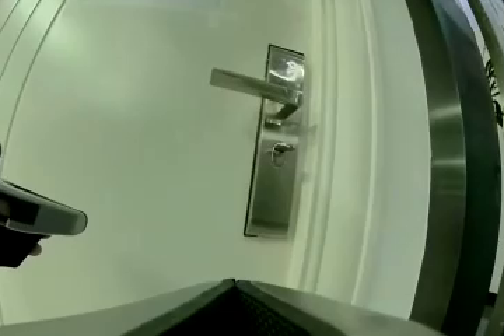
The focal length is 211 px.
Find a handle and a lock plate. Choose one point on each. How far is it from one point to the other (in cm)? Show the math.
Handle: pixel (259, 84), depth ≈ 26.2 cm
Lock plate: pixel (276, 158), depth ≈ 32.4 cm
Gap across the image ≈ 9.7 cm
Depth gap = 32.4 − 26.2 = 6.2 cm
Straight-line distance = √(gap across the image² + depth gap²) = √(9.7² + 6.2²) = 11.5 cm
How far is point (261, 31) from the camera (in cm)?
34.6
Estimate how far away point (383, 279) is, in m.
0.32
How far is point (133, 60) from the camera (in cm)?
30.7
